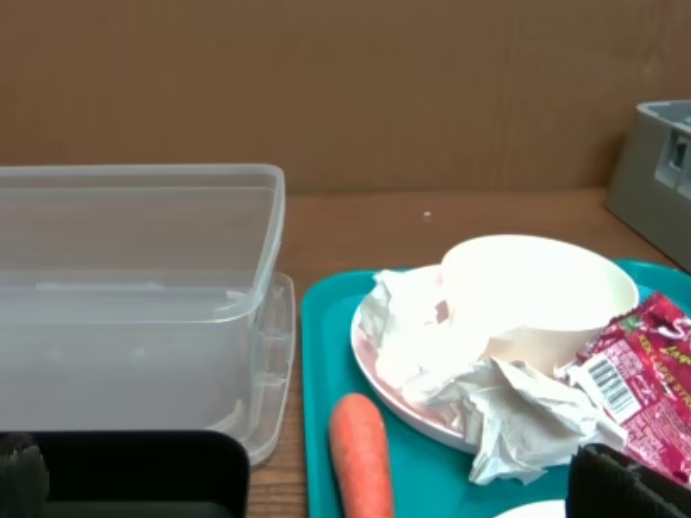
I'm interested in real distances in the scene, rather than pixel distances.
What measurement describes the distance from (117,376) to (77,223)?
7.42 inches

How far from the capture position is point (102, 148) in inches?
22.68

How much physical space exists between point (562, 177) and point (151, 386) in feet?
1.678

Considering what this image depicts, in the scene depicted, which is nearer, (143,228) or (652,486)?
(652,486)

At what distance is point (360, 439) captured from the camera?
27.9 cm

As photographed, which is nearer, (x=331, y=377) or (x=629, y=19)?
(x=331, y=377)

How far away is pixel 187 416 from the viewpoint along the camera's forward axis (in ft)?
0.993

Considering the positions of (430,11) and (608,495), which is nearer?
(608,495)

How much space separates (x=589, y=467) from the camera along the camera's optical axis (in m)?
0.092

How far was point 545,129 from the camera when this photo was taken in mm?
603

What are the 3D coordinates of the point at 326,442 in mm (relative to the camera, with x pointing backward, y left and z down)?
(-300, 11, 101)

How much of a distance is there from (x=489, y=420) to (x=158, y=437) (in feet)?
0.527

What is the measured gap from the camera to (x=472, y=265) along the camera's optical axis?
1.278 ft

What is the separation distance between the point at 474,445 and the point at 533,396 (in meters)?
0.049

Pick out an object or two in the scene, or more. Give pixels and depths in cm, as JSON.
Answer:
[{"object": "carrot", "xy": [362, 489], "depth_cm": 25.8}]

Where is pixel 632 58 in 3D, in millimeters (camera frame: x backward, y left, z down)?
(-574, -286, -201)

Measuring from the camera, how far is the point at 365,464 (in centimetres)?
26.8

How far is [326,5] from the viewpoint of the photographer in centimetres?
52.8
